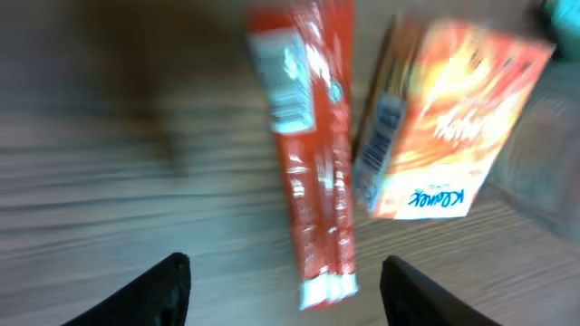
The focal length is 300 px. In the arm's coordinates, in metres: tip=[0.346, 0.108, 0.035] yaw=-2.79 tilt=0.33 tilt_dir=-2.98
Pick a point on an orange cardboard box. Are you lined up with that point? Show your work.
Orange cardboard box: pixel (445, 118)
Going straight down, the gripper lands at: (257, 198)
Offset right in the image ≈ 0.064 m
Offset up in the image ≈ 0.039 m
Image right, in the arm's axes = (cos(yaw), sin(yaw)) = (cos(-2.79), sin(-2.79)) = (-0.939, -0.344)
Image up, in the arm's axes = (-sin(yaw), cos(yaw)) = (0.344, -0.939)
Move = offset right × image right + offset up × image up = 0.064 × (-0.939, -0.344) + 0.039 × (0.344, -0.939) = (-0.047, -0.059) m
Goal = tip + move = (0.346, 0.108) + (-0.047, -0.059) = (0.299, 0.049) m
Distance to move = √((-0.047)² + (-0.059)²) = 0.075 m
Lined up (within 0.02 m)? 0.075 ≥ 0.02, so no
